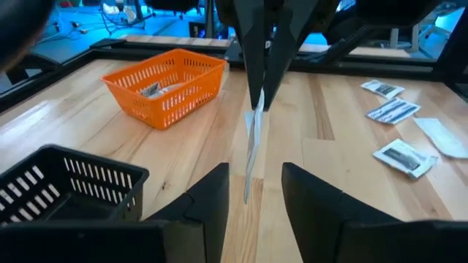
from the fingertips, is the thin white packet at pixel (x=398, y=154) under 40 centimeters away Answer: Yes.
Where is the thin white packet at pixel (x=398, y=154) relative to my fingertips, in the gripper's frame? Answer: Right 19.4 centimeters, then down 7.0 centimeters, then forward 17.2 centimeters.
